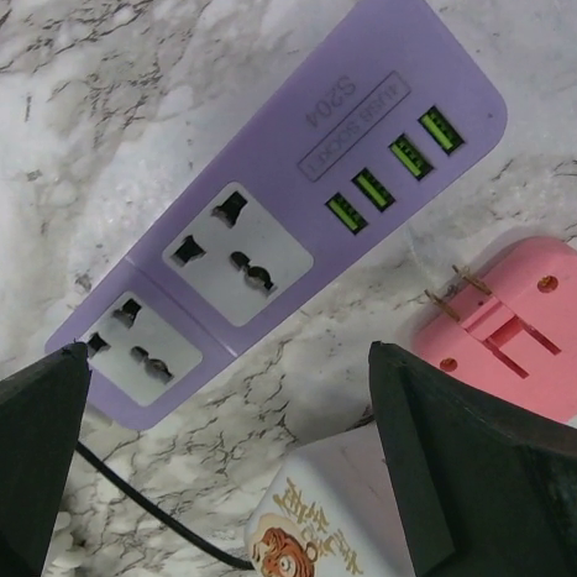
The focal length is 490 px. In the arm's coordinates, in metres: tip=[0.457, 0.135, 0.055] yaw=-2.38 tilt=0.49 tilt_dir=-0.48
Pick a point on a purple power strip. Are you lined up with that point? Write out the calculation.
Purple power strip: pixel (272, 216)
Spot straight below the gripper: (237, 345)
Gap right in the image ≈ 0.012 m
Gap up in the image ≈ 0.043 m
Image right, in the arm's axes = (cos(yaw), sin(yaw)) = (cos(-2.38), sin(-2.38)) = (-0.724, -0.690)
Image up, in the arm's axes = (-sin(yaw), cos(yaw)) = (0.690, -0.724)
Move = gap right × image right + gap up × image up = 0.012 × (-0.724, -0.690) + 0.043 × (0.690, -0.724) = (0.021, -0.039) m
Goal = tip + move = (0.457, 0.135) + (0.021, -0.039) = (0.478, 0.096) m
Length of the move = √(0.021² + (-0.039)²) = 0.044 m
Lined up (within 0.02 m)? 0.044 ≥ 0.02, so no
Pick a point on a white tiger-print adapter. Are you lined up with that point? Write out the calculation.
White tiger-print adapter: pixel (334, 519)
Spot straight below the gripper: (237, 345)
Gap right in the image ≈ 0.034 m
Gap up in the image ≈ -0.046 m
Image right, in the arm's axes = (cos(yaw), sin(yaw)) = (cos(-2.38), sin(-2.38)) = (-0.724, -0.690)
Image up, in the arm's axes = (-sin(yaw), cos(yaw)) = (0.690, -0.724)
Move = gap right × image right + gap up × image up = 0.034 × (-0.724, -0.690) + (-0.046) × (0.690, -0.724) = (-0.056, 0.010) m
Goal = tip + move = (0.457, 0.135) + (-0.056, 0.010) = (0.401, 0.145) m
Length of the move = √((-0.056)² + 0.010²) = 0.057 m
Lined up (within 0.02 m)? 0.057 ≥ 0.02, so no
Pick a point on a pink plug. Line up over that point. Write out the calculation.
Pink plug: pixel (525, 328)
Spot straight below the gripper: (237, 345)
Gap right in the image ≈ 0.091 m
Gap up in the image ≈ 0.003 m
Image right, in the arm's axes = (cos(yaw), sin(yaw)) = (cos(-2.38), sin(-2.38)) = (-0.724, -0.690)
Image up, in the arm's axes = (-sin(yaw), cos(yaw)) = (0.690, -0.724)
Move = gap right × image right + gap up × image up = 0.091 × (-0.724, -0.690) + 0.003 × (0.690, -0.724) = (-0.064, -0.065) m
Goal = tip + move = (0.457, 0.135) + (-0.064, -0.065) = (0.393, 0.070) m
Length of the move = √((-0.064)² + (-0.065)²) = 0.091 m
Lined up already (within 0.02 m)? 0.091 ≥ 0.02, so no
